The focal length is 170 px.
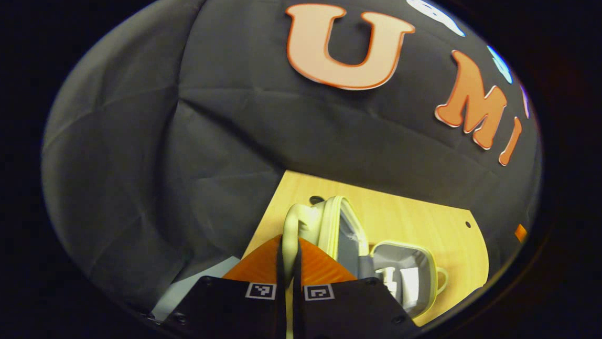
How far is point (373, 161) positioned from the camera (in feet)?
1.634

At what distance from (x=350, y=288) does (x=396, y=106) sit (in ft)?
1.527

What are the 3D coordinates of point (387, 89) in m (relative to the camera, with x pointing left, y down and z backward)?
(-0.227, -0.232, -0.343)

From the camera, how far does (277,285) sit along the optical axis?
6.7cm

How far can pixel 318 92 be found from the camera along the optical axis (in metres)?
0.372

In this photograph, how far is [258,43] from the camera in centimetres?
27.5

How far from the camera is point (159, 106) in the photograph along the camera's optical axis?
27.7cm

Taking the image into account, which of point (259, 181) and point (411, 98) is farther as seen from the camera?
point (259, 181)

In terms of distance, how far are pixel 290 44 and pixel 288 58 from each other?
0.044 meters

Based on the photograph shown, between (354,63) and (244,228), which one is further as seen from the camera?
(244,228)

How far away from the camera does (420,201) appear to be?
1.888 feet

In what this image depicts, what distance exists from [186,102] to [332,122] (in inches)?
16.09

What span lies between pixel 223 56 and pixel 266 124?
0.811 feet

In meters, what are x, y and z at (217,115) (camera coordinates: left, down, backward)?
(0.228, -0.170, -0.395)

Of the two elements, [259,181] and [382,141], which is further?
[259,181]

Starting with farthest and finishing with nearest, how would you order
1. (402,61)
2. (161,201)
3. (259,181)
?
(259,181), (161,201), (402,61)

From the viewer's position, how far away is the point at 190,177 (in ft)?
1.508

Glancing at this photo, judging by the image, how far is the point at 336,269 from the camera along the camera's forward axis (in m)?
0.087

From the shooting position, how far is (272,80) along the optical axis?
1.144 ft

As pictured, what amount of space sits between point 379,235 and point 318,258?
1.444 ft

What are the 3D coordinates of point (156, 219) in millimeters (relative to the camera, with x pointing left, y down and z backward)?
(457, 186, -359)

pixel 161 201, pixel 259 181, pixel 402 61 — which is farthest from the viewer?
pixel 259 181

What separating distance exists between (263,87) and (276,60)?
0.291 ft
